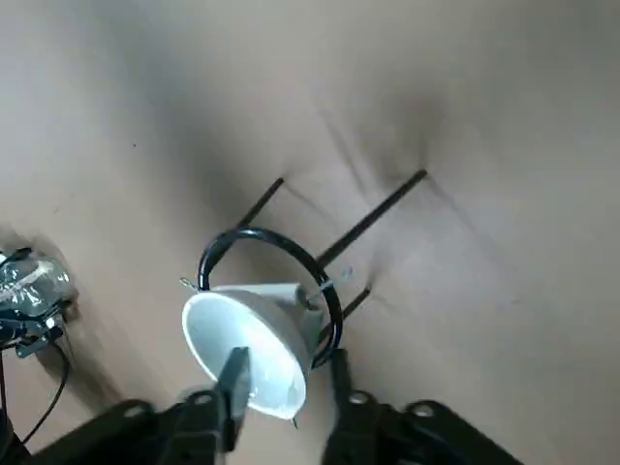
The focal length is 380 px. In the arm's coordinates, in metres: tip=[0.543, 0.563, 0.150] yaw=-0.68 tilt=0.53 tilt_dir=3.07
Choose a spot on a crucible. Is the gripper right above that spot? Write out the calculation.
Crucible: at (273, 360)
Where the gripper would land: (302, 349)
Gap right in the picture ≈ -0.011 m
Gap up in the picture ≈ -0.005 m
Picture right, in the arm's axes = (cos(yaw), sin(yaw)) = (cos(-0.68), sin(-0.68)) = (0.778, -0.629)
Picture up, in the arm's axes = (-sin(yaw), cos(yaw)) = (0.629, 0.778)
Move = gap right × picture right + gap up × picture up = -0.011 × (0.778, -0.629) + (-0.005) × (0.629, 0.778) = (-0.012, 0.003) m
Goal = tip + move = (0.543, 0.563) + (-0.012, 0.003) = (0.531, 0.566) m
Distance to move = √((-0.012)² + 0.003²) = 0.012 m
Lined up (within 0.02 m)? 0.012 < 0.02, so yes
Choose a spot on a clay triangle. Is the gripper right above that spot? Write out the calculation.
Clay triangle: at (325, 286)
Where the gripper would land: (302, 349)
Gap right in the picture ≈ 0.004 m
Gap up in the picture ≈ 0.025 m
Picture right, in the arm's axes = (cos(yaw), sin(yaw)) = (cos(-0.68), sin(-0.68)) = (0.778, -0.629)
Picture up, in the arm's axes = (-sin(yaw), cos(yaw)) = (0.629, 0.778)
Move = gap right × picture right + gap up × picture up = 0.004 × (0.778, -0.629) + 0.025 × (0.629, 0.778) = (0.019, 0.017) m
Goal = tip + move = (0.543, 0.563) + (0.019, 0.017) = (0.562, 0.580) m
Distance to move = √(0.019² + 0.017²) = 0.025 m
Lined up (within 0.02 m)? 0.025 ≥ 0.02, so no
